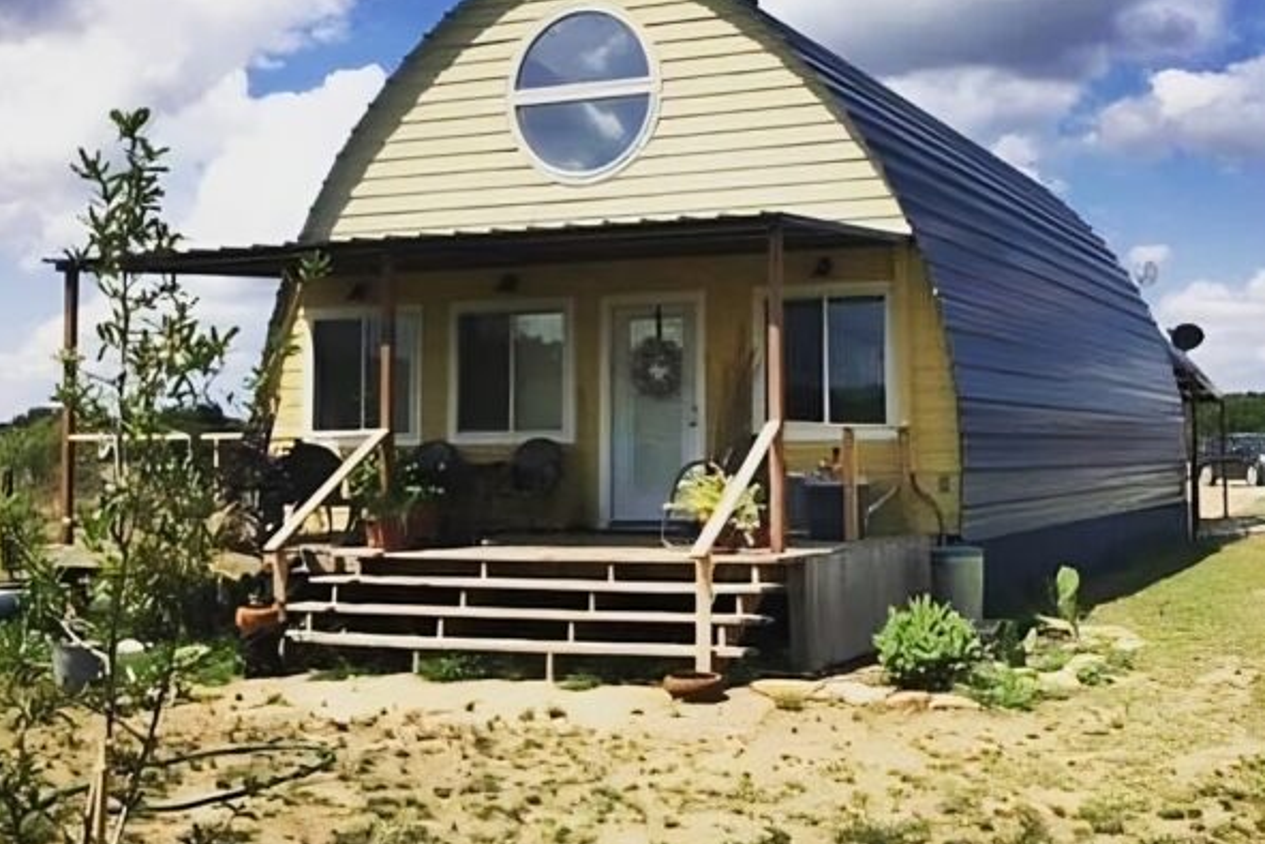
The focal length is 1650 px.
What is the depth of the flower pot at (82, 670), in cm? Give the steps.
Opposite edges: (77, 641), (77, 694)
True size ≈ 26.0 cm
Size in pixels = 694 − 641 = 53 px
Depth = focal length × true size ÷ size in pixels = 1650 × 26.0 ÷ 53 = 809.4 cm
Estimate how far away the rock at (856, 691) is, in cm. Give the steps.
Opposite edges: (823, 688), (888, 699)
True size ≈ 36.2 cm
Size in pixels = √((888 − 823)² + (699 − 688)²) = 66 px
Depth = focal length × true size ÷ size in pixels = 1650 × 36.2 ÷ 66 = 905.0 cm
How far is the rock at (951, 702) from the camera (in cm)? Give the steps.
Opposite edges: (928, 705), (980, 705)
True size ≈ 27.9 cm
Size in pixels = 980 − 928 = 52 px
Depth = focal length × true size ÷ size in pixels = 1650 × 27.9 ÷ 52 = 885.3 cm
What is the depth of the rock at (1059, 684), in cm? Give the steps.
Opposite edges: (1037, 683), (1082, 683)
True size ≈ 26.2 cm
Size in pixels = 1082 − 1037 = 45 px
Depth = focal length × true size ÷ size in pixels = 1650 × 26.2 ÷ 45 = 960.7 cm
